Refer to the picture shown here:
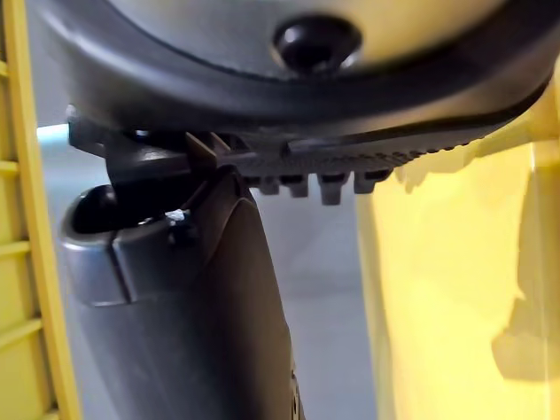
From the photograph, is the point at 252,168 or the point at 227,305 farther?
the point at 252,168

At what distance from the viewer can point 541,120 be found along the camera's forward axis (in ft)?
0.27

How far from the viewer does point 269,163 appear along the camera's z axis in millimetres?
85

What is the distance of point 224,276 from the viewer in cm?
6.3

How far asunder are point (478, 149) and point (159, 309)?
136mm

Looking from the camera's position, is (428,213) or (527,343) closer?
(527,343)

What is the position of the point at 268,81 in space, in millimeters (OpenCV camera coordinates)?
(-2, -27, 56)

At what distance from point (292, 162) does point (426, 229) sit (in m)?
0.12

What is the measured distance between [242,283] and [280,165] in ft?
0.13

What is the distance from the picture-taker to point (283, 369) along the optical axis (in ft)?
0.29

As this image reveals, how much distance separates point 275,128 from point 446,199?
0.12 m

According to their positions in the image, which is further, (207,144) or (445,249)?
(445,249)

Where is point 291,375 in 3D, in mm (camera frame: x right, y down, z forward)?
(4, 60, 96)

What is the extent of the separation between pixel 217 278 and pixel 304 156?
1.63 inches

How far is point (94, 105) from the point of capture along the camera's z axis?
62mm

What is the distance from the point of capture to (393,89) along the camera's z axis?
55mm

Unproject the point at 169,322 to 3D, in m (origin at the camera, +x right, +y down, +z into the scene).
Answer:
(-0.023, 0.024, 0.056)

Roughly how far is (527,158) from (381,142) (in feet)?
0.21

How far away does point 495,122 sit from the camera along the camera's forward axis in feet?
0.21

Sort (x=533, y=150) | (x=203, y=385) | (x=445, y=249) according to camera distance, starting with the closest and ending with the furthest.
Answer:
(x=203, y=385) → (x=533, y=150) → (x=445, y=249)

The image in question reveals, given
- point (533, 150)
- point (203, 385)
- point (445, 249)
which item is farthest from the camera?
point (445, 249)

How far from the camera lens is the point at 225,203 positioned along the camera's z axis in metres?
0.07

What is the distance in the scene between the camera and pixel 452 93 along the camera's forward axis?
0.05 meters
